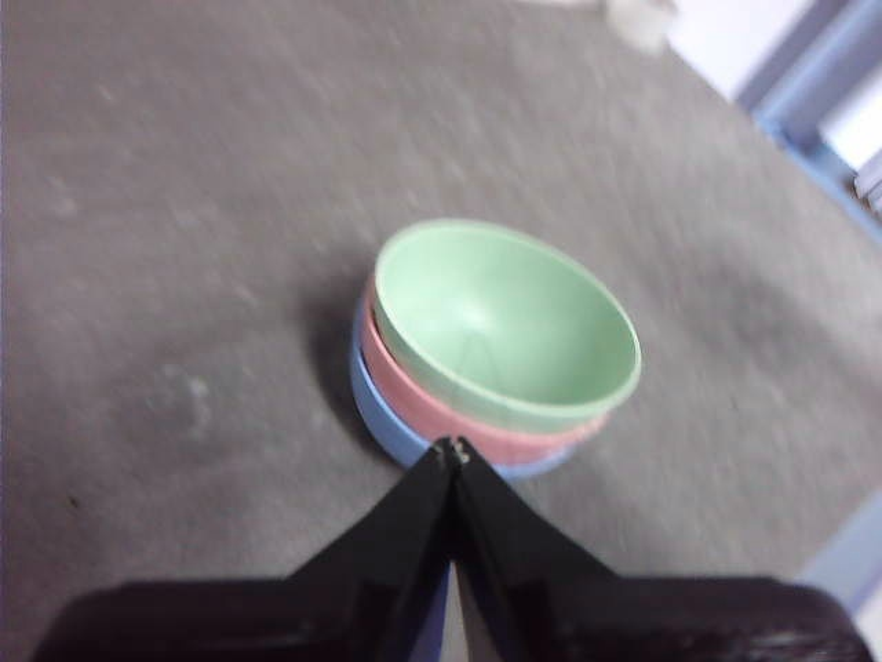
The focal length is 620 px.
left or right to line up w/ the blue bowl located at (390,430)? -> Left, I think.
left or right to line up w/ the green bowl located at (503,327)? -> Right, I think.
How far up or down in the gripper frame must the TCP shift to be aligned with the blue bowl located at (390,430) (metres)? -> The TCP, moving up or down in the tool frame to center on the blue bowl located at (390,430), needs to go 0.09 m down.
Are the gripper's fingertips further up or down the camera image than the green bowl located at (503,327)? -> The gripper's fingertips are further down in the camera image.
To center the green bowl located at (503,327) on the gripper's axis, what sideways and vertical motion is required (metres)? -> Move 0.04 m to the right and 0.07 m down.
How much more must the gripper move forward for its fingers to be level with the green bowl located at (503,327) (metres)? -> About 0.28 m.
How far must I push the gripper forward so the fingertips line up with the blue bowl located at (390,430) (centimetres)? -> About 17 cm.
